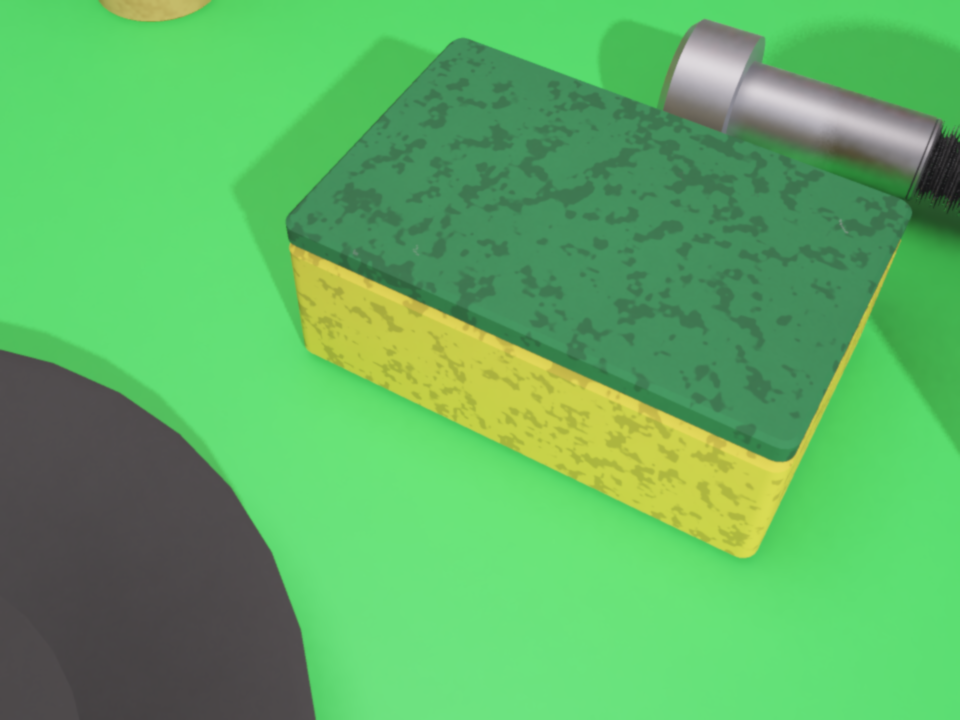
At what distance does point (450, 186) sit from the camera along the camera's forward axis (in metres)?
0.229

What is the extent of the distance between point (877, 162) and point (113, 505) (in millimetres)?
176

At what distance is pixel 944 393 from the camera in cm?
25.0

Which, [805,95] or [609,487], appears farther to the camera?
[805,95]

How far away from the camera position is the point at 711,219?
225 mm

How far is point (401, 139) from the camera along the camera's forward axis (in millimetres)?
237

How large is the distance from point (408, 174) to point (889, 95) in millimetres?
145

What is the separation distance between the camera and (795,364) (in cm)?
20.4

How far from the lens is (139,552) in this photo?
0.209 metres

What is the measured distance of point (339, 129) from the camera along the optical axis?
0.973ft

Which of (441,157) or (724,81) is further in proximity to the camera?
(724,81)

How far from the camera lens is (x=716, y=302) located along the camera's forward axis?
212 millimetres

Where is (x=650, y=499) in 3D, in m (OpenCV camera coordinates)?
(0.032, 0.026, 0.224)

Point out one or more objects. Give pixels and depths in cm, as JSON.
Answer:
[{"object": "sponge", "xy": [595, 284], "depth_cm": 21.4}]

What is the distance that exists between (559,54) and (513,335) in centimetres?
13.1

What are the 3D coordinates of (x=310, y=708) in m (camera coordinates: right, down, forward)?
(-0.026, 0.054, 0.186)

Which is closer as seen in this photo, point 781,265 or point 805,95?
point 781,265

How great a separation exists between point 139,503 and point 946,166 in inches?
7.17
